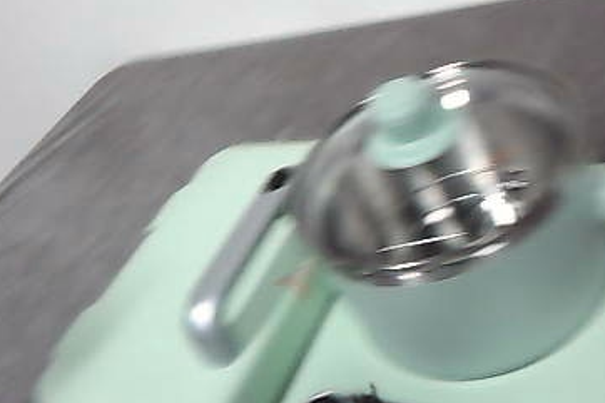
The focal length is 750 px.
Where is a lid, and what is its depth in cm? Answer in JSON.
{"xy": [445, 166], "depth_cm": 36.8}
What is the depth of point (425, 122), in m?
0.362
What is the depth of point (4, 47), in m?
1.206
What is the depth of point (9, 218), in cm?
89.0
